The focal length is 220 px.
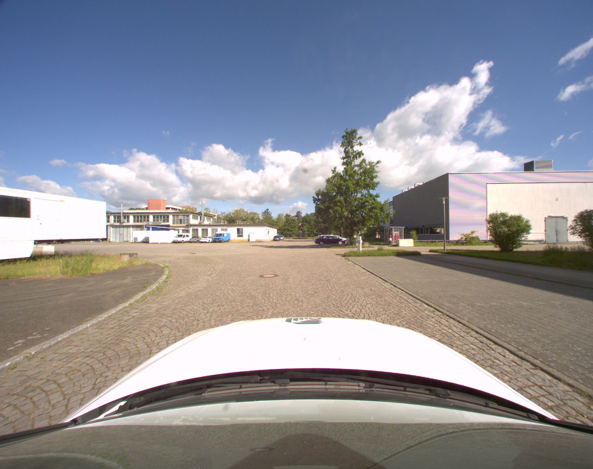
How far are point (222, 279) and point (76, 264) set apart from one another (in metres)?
6.09

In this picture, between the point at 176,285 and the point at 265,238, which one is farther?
the point at 265,238

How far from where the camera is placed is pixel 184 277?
28.3 feet

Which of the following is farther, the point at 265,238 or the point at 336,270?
the point at 265,238

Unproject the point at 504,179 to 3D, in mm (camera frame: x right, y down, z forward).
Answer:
(24451, -6369, 26592)

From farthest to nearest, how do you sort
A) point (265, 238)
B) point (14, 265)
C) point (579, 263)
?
point (265, 238)
point (14, 265)
point (579, 263)

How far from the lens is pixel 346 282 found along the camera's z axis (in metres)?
7.11

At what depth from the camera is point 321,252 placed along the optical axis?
66.0 ft

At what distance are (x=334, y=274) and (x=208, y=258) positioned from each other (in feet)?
37.7

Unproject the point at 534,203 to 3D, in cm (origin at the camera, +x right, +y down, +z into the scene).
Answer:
(2801, -347, 2657)

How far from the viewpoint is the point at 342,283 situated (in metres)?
7.04

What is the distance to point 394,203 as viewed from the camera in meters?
43.2

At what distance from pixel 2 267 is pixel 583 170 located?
50389 millimetres

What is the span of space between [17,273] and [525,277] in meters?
18.0

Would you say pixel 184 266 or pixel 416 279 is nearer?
pixel 416 279

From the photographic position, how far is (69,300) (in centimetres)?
519

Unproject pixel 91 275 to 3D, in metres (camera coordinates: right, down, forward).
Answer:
(-8.17, 1.64, 8.67)

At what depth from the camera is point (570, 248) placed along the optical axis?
9.78m

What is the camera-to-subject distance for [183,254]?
20.7 meters

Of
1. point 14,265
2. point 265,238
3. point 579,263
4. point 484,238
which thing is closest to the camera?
point 579,263

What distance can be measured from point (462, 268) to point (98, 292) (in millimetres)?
12611

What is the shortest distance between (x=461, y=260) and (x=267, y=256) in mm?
12279

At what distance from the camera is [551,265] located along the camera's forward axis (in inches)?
364
